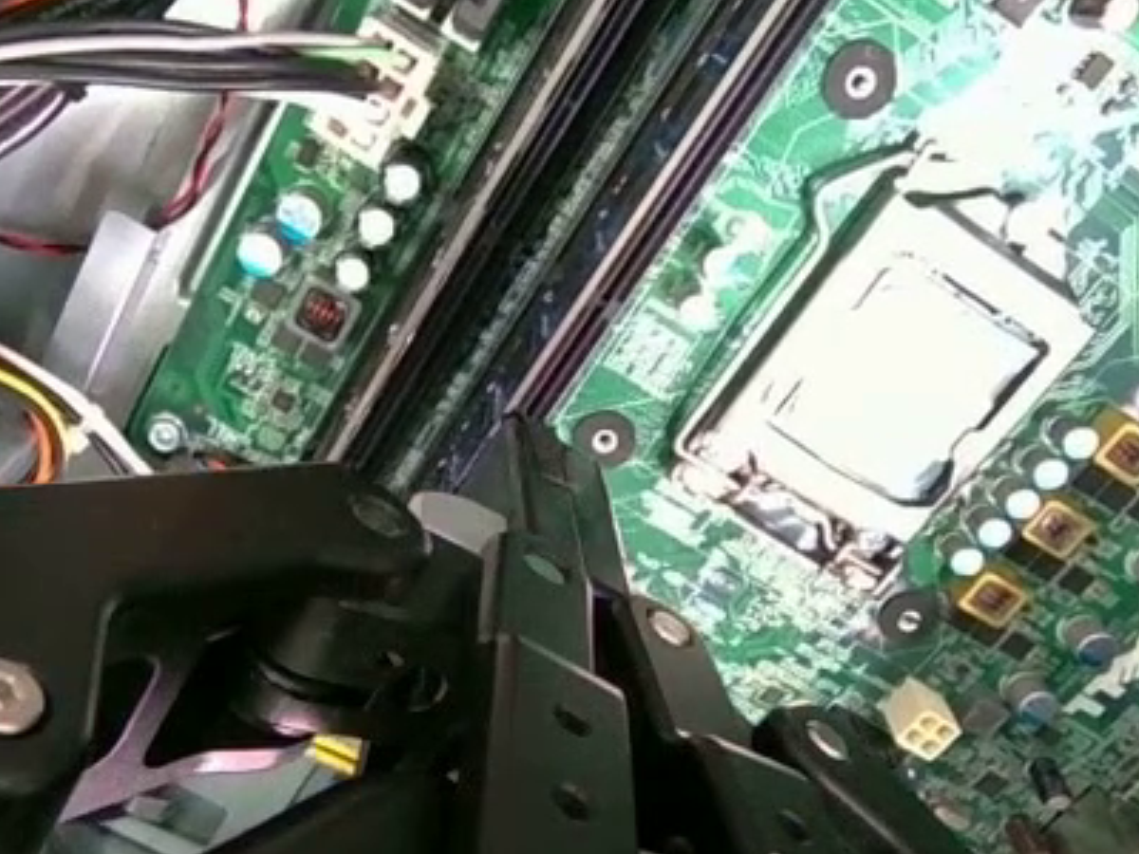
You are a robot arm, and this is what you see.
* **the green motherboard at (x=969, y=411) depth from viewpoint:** 8 inches
